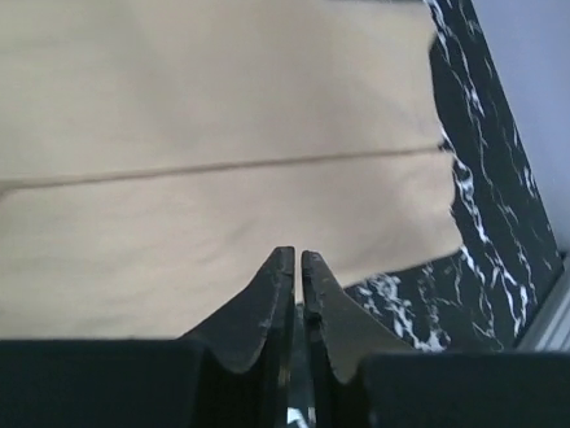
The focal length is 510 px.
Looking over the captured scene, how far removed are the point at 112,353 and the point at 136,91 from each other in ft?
0.920

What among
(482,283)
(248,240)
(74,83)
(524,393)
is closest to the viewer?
(524,393)

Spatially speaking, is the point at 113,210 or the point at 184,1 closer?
the point at 113,210

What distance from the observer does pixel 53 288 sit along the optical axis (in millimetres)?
267

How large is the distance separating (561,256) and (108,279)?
0.551m

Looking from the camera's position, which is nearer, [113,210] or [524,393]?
[524,393]

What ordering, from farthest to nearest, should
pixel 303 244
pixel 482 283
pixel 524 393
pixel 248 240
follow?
1. pixel 482 283
2. pixel 303 244
3. pixel 248 240
4. pixel 524 393

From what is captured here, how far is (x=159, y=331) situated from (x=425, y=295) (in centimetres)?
25.0

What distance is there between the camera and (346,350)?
7.9 centimetres

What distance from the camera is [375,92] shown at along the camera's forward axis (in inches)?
15.91

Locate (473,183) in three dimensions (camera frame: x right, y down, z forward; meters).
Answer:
(0.187, -0.030, 0.494)

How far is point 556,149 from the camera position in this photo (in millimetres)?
570

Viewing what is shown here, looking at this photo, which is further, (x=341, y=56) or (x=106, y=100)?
(x=341, y=56)

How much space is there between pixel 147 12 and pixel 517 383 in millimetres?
311

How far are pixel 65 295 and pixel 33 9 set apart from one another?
15.0cm

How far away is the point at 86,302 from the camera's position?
0.909ft

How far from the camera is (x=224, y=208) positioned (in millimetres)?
328

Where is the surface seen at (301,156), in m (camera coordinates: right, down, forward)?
(0.012, -0.042, 0.364)

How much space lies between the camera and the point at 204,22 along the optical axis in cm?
31.8

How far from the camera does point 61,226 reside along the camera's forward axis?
0.269m

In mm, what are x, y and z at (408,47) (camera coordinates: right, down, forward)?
(106, -143, 426)

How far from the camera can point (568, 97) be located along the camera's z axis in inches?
20.67
